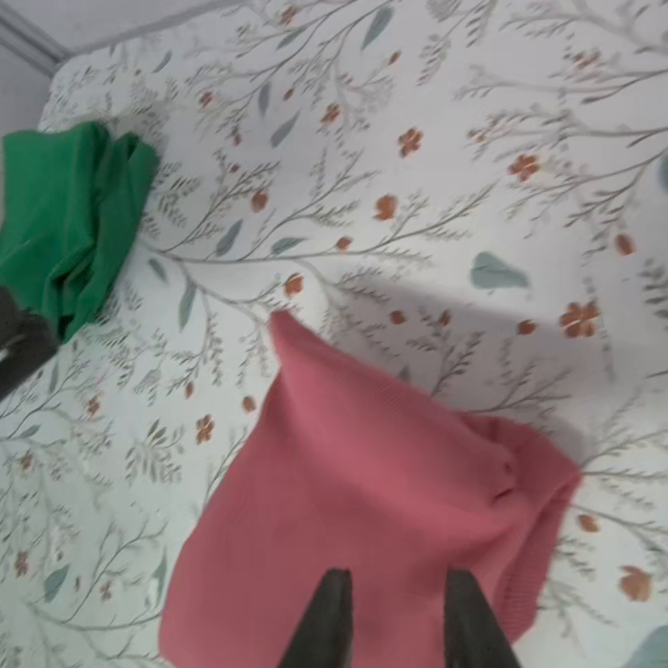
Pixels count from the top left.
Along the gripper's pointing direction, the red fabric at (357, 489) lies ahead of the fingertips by 9 centimeters.
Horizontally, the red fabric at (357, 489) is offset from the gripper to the left.
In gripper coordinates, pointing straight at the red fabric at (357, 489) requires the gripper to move down.
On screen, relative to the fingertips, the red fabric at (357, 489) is higher.
